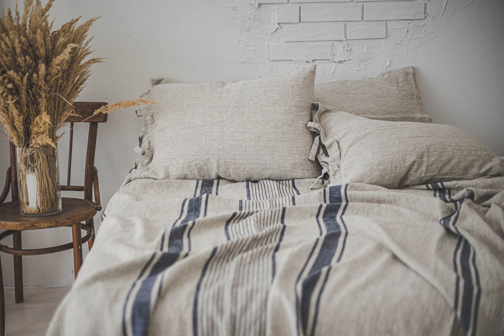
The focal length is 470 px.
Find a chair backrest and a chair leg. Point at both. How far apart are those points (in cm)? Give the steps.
Chair backrest: pixel (89, 153), depth ~ 198.2 cm
Chair leg: pixel (17, 268), depth ~ 204.6 cm
Offset in the image plane ~ 60.1 cm
Depth offset = 204.6 - 198.2 = 6.4 cm
Total distance = sqrt(offset in the image plane**2 + depth offset**2) = sqrt(60.1**2 + 6.4**2) = 60.4 cm
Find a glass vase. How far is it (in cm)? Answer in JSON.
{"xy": [38, 181], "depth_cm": 161.2}
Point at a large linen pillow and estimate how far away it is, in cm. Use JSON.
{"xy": [229, 130], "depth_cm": 172.0}
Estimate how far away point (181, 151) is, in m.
1.71
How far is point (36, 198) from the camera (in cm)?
162.3
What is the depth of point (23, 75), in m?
1.55
